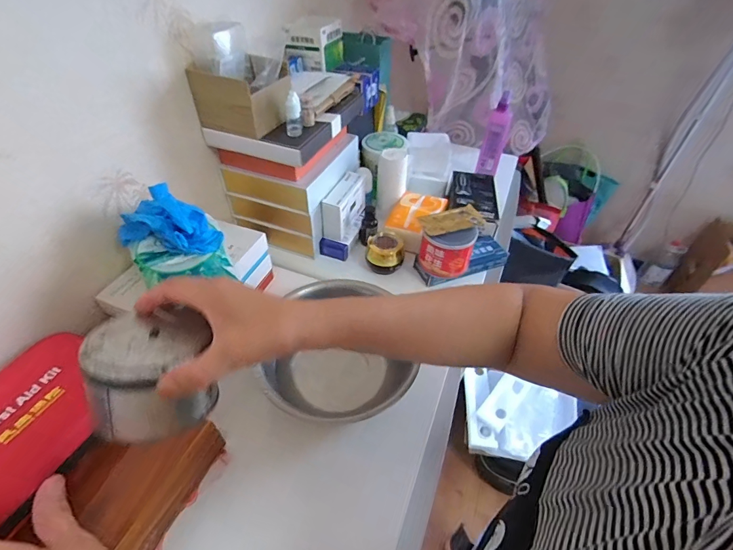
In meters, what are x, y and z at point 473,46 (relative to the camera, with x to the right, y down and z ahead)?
(0.214, -0.457, 0.764)

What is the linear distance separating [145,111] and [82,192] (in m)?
0.136

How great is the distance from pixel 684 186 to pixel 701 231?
248 millimetres

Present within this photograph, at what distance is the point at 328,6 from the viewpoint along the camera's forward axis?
831 mm

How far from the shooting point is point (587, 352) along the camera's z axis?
31.3cm

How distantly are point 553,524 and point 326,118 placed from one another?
575 millimetres

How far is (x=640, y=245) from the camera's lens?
1761 mm

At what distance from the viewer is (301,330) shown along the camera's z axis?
299 millimetres

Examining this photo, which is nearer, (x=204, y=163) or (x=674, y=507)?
(x=674, y=507)

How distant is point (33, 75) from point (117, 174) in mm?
122

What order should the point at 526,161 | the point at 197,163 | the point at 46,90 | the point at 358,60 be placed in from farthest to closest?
1. the point at 526,161
2. the point at 358,60
3. the point at 197,163
4. the point at 46,90

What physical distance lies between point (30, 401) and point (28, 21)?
1.167ft

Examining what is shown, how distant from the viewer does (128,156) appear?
473 millimetres

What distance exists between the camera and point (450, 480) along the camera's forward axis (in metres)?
1.349

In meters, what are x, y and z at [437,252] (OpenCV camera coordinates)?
(0.109, -0.035, 0.585)

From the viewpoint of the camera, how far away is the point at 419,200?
2.385ft

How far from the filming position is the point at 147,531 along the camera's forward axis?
0.368 metres

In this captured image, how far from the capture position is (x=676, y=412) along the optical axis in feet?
0.780

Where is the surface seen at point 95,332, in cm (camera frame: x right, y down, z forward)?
(-20.7, 4.4, 29.1)

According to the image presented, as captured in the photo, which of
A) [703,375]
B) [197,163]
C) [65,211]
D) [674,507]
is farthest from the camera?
[197,163]

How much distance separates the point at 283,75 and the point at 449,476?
1.349 metres

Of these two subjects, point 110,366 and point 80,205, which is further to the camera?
point 80,205

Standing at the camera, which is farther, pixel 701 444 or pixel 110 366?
pixel 110 366
